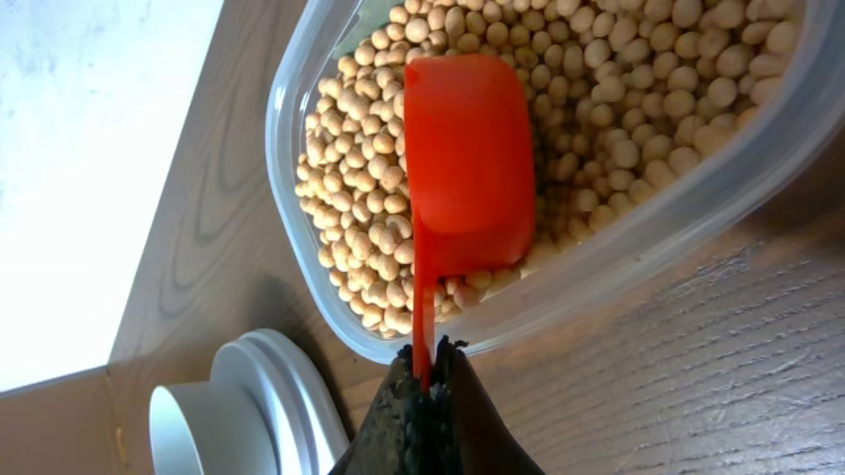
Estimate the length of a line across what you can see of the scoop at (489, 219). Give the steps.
Physical size ≈ 3.0 cm
Opposite edges: (413, 222), (533, 218)
Apparent size = sqrt((533 - 413)^2 + (222 - 218)^2) = 120 px
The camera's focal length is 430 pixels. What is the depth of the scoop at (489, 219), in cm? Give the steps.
Distance from the camera = focal length * physical size / apparent size = 430 * 3.0 / 120 = 10.8 cm
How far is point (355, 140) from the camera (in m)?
0.148
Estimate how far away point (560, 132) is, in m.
0.129
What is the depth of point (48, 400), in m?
0.860
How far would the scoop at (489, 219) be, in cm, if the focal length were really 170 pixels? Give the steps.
Distance from the camera = focal length * physical size / apparent size = 170 * 3.0 / 120 = 4.2 cm
